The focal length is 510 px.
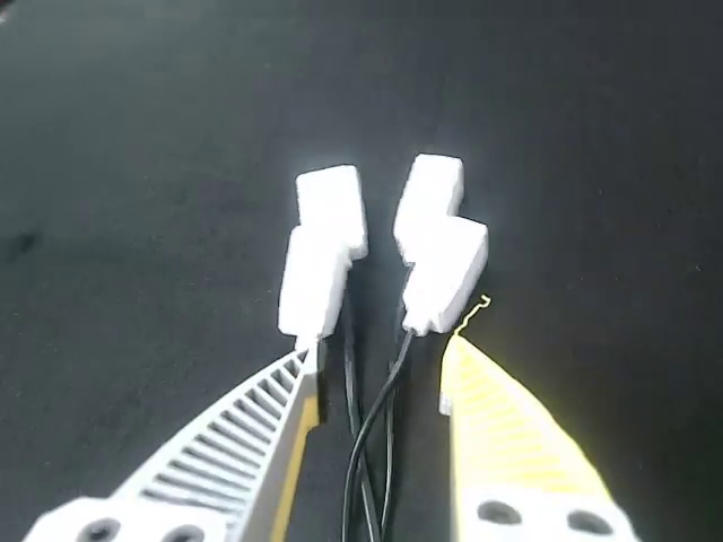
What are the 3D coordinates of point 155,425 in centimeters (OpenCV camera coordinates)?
(-8.8, 7.3, 23.4)

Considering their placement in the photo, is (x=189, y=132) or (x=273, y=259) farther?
(x=189, y=132)

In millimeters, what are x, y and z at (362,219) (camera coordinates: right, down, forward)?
(6, -21, 240)

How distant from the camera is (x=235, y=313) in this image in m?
0.249

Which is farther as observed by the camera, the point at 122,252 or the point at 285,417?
the point at 122,252

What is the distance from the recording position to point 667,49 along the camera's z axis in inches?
10.70

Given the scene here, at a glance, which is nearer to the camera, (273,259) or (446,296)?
(446,296)

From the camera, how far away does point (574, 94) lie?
10.61 inches

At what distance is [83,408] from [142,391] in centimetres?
3.1

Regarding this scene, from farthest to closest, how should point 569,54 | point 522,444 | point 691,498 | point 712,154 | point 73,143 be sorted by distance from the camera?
point 73,143 → point 569,54 → point 712,154 → point 691,498 → point 522,444

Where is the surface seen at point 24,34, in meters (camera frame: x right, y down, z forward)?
(-0.229, -0.162, 0.362)

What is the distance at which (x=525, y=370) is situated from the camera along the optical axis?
218mm

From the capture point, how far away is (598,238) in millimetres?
237

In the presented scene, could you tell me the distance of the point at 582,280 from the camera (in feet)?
0.754

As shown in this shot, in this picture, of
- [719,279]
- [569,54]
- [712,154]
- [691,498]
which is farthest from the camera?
[569,54]

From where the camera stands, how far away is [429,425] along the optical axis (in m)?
0.215

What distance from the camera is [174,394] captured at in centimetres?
23.8

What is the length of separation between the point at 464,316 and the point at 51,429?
0.201 metres

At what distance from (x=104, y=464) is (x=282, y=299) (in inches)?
4.40

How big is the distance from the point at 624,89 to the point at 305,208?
0.176 m

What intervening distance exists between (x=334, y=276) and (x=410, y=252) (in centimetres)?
3.5

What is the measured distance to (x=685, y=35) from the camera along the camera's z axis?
0.274 metres

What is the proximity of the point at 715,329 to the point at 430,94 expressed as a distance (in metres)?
0.176
